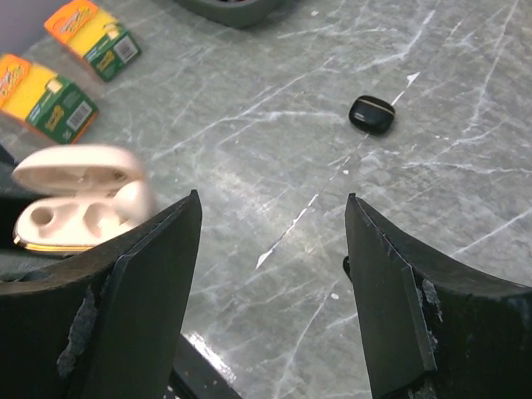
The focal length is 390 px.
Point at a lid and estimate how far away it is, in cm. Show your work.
Location: (72, 168)
Opposite edges: (15, 170), (143, 170)
Apparent size = 143 - 15 = 128 px
True size ~ 5.1 cm
Distance from the camera = focal length * true size / apparent size = 390 * 5.1 / 128 = 15.5 cm
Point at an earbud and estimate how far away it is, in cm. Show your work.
Location: (134, 201)
Opposite edges: (116, 212), (153, 194)
Apparent size = sqrt((153 - 116)**2 + (212 - 194)**2) = 41 px
True size ~ 1.5 cm
Distance from the camera = focal length * true size / apparent size = 390 * 1.5 / 41 = 14.3 cm
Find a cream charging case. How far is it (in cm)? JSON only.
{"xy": [96, 184], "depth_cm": 16.1}
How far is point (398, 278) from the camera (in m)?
0.079
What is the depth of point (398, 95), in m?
0.509
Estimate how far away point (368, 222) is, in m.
0.113
